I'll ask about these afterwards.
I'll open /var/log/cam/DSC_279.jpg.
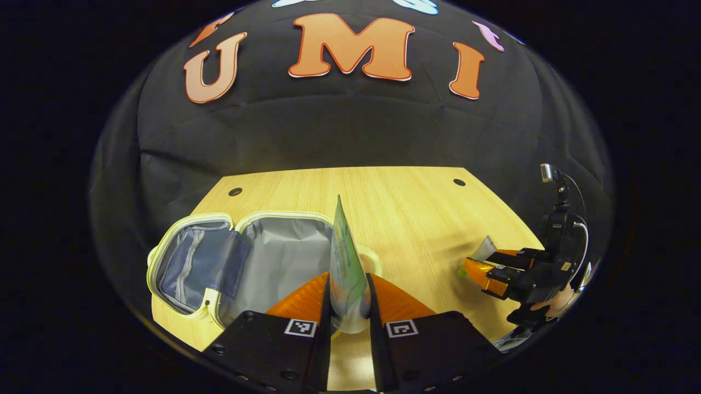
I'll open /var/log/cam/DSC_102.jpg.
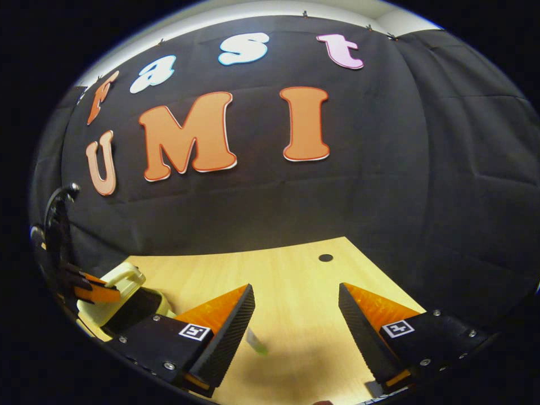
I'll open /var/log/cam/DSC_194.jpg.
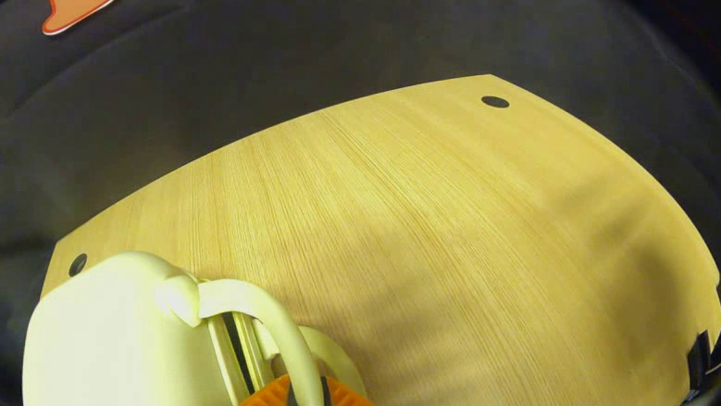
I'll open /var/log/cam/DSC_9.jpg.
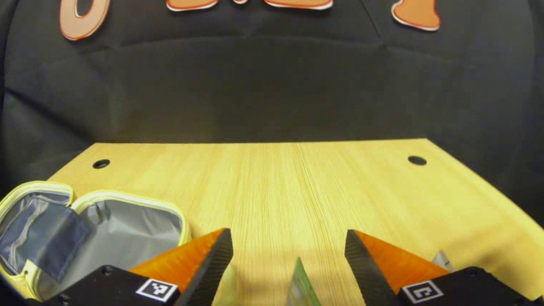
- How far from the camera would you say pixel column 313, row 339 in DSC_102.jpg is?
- It's roughly 277 millimetres from the lens.
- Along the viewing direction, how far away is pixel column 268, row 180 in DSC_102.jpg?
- 628 millimetres, roughly.
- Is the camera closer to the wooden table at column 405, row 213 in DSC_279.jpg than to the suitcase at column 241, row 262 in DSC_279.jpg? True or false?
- false
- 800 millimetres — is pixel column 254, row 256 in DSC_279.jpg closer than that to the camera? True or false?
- true
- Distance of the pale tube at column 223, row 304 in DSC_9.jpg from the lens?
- Approximately 224 millimetres.
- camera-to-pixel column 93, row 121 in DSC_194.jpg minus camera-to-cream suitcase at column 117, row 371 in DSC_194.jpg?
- Approximately 227 millimetres.
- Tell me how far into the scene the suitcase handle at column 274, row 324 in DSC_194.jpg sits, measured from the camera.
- It's roughly 117 millimetres from the lens.
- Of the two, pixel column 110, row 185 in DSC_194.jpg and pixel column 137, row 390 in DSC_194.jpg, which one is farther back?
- Pixel column 110, row 185 in DSC_194.jpg, I'd say.
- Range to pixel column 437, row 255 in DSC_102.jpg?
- It's 501 millimetres away.
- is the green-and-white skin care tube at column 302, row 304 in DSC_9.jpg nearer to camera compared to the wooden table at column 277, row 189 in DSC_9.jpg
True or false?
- true
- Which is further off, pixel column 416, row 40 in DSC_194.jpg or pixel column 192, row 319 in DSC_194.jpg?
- Pixel column 416, row 40 in DSC_194.jpg, it's more distant.
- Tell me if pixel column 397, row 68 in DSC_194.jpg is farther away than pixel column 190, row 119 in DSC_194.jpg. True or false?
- true
